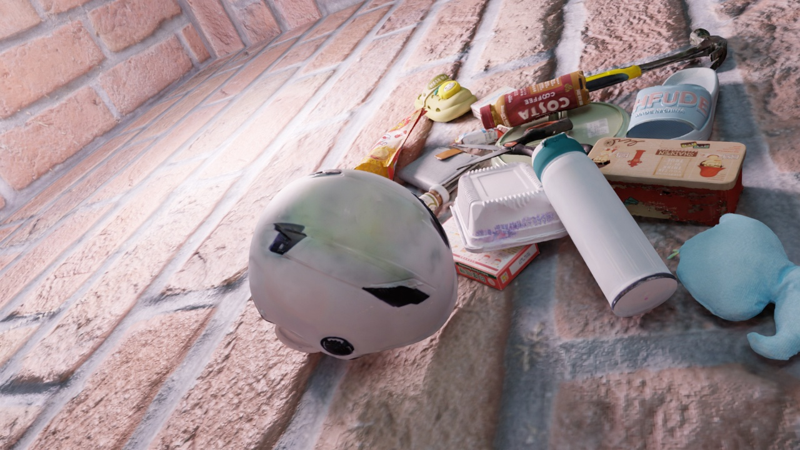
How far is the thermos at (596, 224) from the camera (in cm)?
62.7
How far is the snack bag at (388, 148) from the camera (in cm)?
108.1
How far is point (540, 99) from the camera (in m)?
0.921
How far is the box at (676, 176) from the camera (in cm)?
68.7
